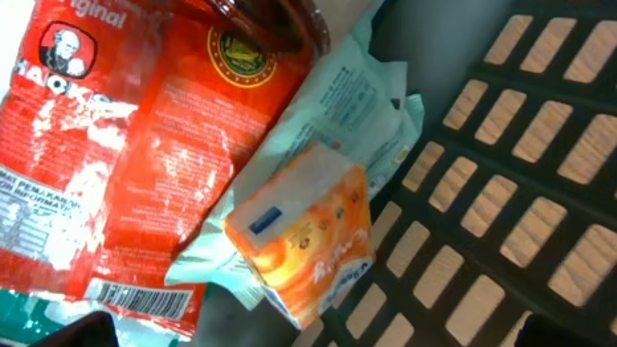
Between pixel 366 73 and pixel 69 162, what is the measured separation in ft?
0.39

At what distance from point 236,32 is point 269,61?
0.054ft

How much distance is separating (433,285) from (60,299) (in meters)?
0.15

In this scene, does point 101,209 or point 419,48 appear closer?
point 101,209

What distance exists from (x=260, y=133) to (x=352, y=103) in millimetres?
40

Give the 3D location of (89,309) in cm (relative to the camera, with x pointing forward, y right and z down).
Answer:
(19.6, -10.1, 6.2)

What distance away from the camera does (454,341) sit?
161 mm

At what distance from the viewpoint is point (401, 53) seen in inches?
8.47

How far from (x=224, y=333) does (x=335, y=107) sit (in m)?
0.14

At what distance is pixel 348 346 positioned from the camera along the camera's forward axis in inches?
7.93

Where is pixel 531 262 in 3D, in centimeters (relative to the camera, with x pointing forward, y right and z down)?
(15.1, 7.9, 3.2)

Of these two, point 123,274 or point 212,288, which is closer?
point 123,274

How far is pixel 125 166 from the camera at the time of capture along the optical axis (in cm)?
15.9

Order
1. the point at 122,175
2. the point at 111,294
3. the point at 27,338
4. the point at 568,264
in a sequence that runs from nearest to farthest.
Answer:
the point at 568,264 → the point at 122,175 → the point at 111,294 → the point at 27,338

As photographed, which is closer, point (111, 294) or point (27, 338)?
point (111, 294)

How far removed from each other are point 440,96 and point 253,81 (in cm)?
10.4

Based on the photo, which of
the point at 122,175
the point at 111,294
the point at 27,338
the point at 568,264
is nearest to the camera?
the point at 568,264

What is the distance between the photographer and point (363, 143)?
0.632ft

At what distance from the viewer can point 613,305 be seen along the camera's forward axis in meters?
0.12

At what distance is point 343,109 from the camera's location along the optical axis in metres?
0.18

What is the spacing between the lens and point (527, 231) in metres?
0.16

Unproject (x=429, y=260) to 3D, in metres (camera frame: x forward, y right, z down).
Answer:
(0.186, 0.053, 0.038)

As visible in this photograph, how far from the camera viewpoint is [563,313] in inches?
5.31
